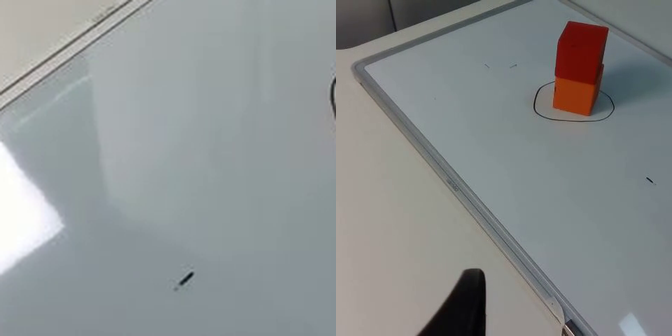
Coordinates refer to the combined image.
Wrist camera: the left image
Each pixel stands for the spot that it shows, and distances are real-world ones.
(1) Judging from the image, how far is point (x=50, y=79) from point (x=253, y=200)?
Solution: Approximately 0.159 meters.
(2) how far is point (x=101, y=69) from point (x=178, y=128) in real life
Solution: Just about 0.074 meters.
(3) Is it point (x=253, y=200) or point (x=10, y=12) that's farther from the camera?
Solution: Point (x=10, y=12), I'd say.
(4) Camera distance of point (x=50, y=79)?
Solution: 0.614 meters, roughly.
